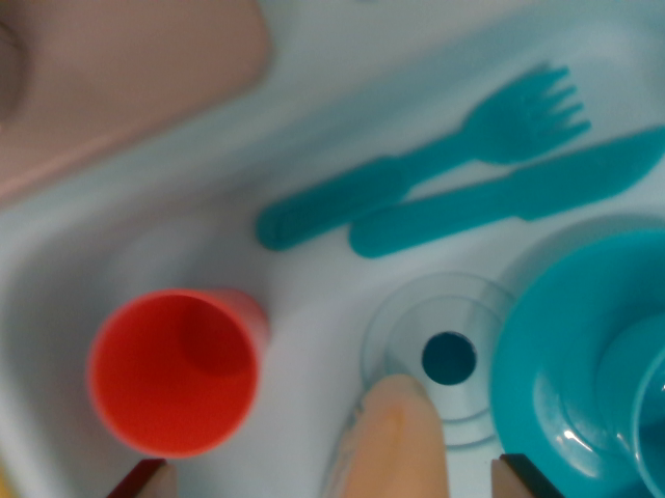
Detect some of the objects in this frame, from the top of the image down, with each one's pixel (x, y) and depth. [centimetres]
1. white toy sink: [349, 84]; 14.5 cm
2. teal toy fork: [525, 119]; 19.9 cm
3. teal toy knife: [594, 173]; 20.2 cm
4. teal plastic plate: [550, 349]; 19.8 cm
5. red plastic cup: [171, 372]; 19.2 cm
6. teal plastic cup: [630, 380]; 16.9 cm

